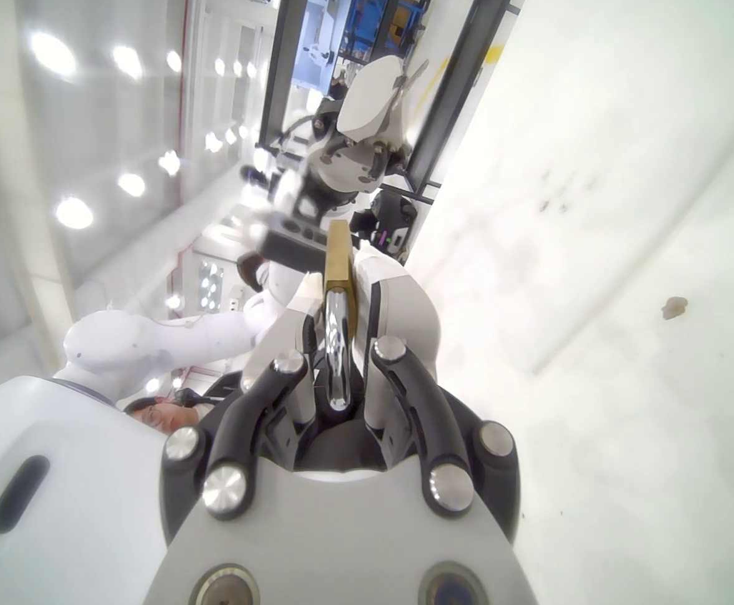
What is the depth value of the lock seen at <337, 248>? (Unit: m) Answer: 0.115
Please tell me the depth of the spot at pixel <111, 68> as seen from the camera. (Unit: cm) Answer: 320.3
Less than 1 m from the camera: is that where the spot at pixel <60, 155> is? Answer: no
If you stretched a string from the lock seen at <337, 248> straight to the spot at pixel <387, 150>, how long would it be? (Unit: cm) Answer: 15.2
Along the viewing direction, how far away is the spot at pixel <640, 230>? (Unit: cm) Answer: 19.3
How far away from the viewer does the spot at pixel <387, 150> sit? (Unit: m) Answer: 0.227
